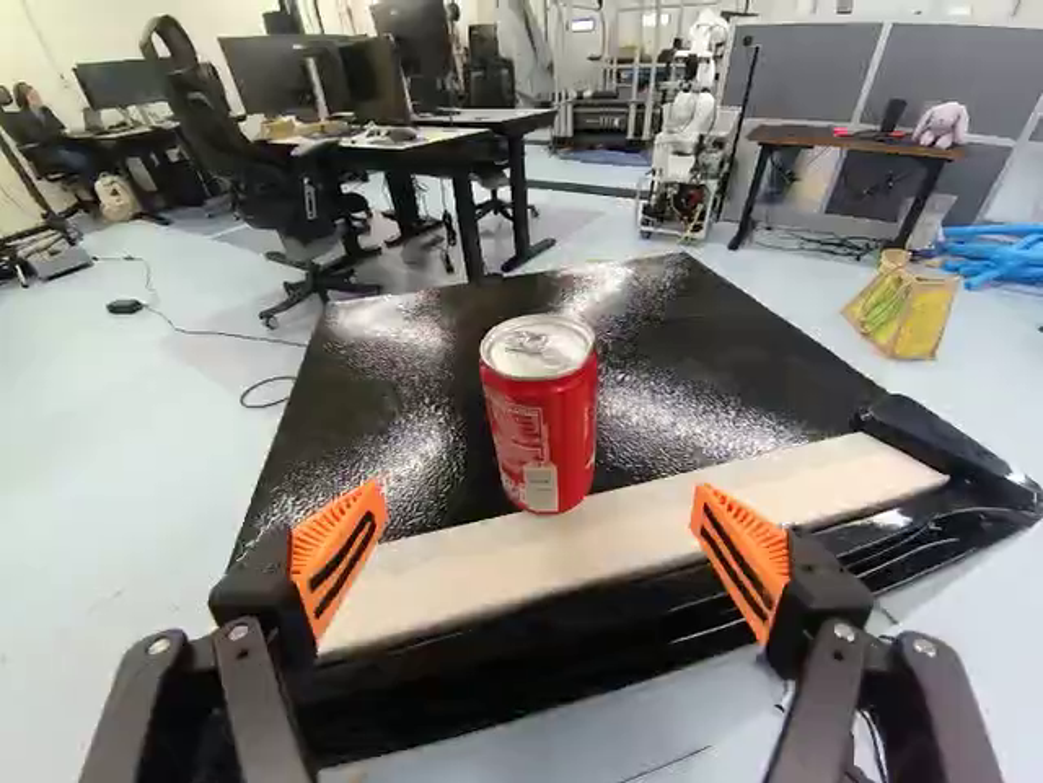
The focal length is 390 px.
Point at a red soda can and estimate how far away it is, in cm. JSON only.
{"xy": [541, 416], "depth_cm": 17.7}
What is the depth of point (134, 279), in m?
2.600
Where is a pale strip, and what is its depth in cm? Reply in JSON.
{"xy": [475, 568], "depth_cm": 21.2}
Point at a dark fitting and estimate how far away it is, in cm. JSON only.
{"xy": [929, 434], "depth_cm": 24.8}
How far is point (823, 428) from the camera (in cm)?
27.6
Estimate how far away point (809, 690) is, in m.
0.091
